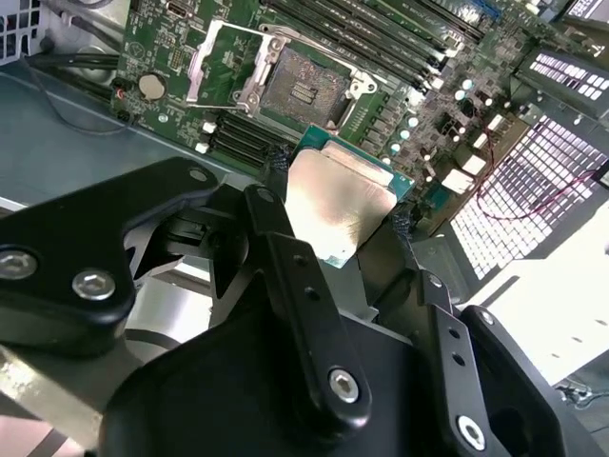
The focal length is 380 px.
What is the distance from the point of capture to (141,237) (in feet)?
0.280

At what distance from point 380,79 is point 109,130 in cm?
22.3

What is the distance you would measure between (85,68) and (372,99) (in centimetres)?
24.3

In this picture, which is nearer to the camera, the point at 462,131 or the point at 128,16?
the point at 128,16

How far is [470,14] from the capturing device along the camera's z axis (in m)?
0.273

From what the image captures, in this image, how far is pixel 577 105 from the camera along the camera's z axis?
228mm

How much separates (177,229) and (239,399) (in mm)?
55

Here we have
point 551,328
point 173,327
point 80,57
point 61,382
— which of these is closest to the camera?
point 61,382

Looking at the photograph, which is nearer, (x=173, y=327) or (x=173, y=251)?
(x=173, y=251)

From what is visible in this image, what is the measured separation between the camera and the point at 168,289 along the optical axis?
0.410 meters

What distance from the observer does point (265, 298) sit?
84mm

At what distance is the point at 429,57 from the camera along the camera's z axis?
11.31 inches

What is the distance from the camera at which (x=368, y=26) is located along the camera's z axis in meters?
0.278

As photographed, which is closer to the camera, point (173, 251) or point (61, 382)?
point (61, 382)

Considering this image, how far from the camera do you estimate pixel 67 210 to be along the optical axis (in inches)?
2.94

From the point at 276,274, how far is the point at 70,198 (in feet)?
0.150

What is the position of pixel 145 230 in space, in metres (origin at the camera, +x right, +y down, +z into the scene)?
(-0.036, 0.001, 0.085)

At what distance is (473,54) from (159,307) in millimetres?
371

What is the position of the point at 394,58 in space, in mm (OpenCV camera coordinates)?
(71, -130, 291)

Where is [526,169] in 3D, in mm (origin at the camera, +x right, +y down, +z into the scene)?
(163, -41, 273)

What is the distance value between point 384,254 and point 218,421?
0.096 metres

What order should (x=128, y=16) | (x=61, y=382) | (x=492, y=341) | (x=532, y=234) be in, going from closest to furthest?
(x=61, y=382) < (x=492, y=341) < (x=532, y=234) < (x=128, y=16)

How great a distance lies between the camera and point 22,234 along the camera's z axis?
0.065 meters
